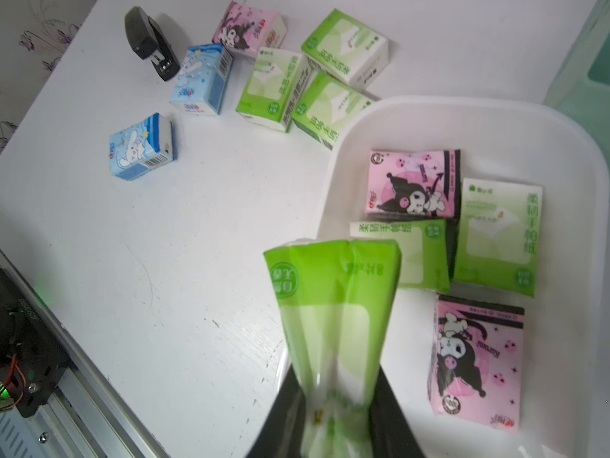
Tell me the distance from the viewpoint to the green-and-white soft pocket tissue pack at (x=339, y=317). Give it in meters.
0.078 meters.
Of the black stapler and the green-white pocket tissue pack at (x=496, y=260), which lies nearer to the camera?
The green-white pocket tissue pack.
In the real world, how wide is the light blue pocket tissue pack at (x=204, y=72), in meters?
0.054 meters.
How long is the green-white pocket tissue pack at (x=496, y=260) from one end to the other, in meters?
0.071 meters.
